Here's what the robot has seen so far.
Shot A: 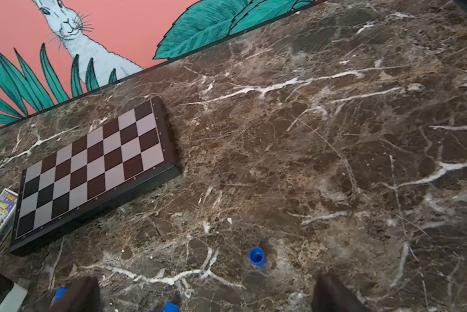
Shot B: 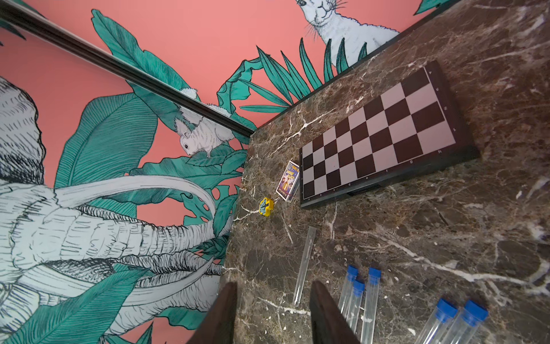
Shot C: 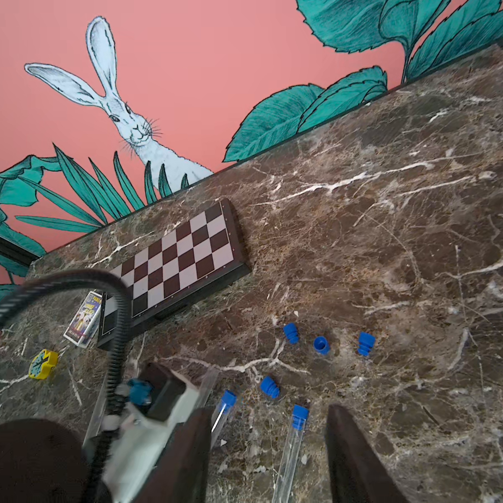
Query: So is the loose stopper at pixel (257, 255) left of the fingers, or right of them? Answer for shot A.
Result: right
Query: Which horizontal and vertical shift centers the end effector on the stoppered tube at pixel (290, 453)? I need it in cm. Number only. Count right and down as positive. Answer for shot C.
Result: 2.6, 21.2
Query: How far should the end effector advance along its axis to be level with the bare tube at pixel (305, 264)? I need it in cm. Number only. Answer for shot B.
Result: 21.7
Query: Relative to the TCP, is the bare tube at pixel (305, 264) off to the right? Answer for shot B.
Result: yes
